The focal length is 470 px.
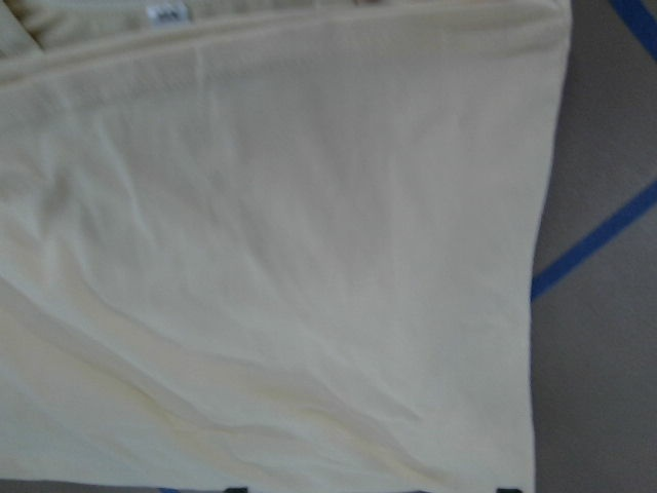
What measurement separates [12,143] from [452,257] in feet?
0.83

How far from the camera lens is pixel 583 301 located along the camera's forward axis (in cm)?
26.2

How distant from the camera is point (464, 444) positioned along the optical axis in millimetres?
293

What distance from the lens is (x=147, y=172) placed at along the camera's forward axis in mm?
265

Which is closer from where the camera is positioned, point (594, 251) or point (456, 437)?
point (594, 251)

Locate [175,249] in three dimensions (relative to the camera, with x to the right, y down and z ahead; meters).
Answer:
(-0.090, 0.002, 0.277)

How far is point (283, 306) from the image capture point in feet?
0.92

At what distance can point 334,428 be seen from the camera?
30.0cm

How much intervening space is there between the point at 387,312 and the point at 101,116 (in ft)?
0.63

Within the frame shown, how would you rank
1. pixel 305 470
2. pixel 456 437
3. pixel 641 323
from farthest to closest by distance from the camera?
1. pixel 305 470
2. pixel 456 437
3. pixel 641 323

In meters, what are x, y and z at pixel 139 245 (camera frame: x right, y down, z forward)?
(-0.111, 0.001, 0.277)

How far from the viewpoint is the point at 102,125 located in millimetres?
261

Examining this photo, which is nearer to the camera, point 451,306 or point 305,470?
point 451,306

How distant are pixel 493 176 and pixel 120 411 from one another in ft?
0.90

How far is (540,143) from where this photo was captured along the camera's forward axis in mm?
240

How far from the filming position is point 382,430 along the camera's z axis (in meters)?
0.30

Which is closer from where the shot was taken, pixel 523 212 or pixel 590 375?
pixel 523 212

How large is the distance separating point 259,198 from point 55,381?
0.615ft

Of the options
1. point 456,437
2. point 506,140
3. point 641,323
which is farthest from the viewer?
point 456,437

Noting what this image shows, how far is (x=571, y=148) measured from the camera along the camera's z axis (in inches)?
9.40

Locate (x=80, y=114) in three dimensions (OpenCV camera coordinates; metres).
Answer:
(-0.137, -0.072, 0.260)

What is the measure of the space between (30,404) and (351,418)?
218 mm

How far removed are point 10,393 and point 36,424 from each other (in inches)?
1.09
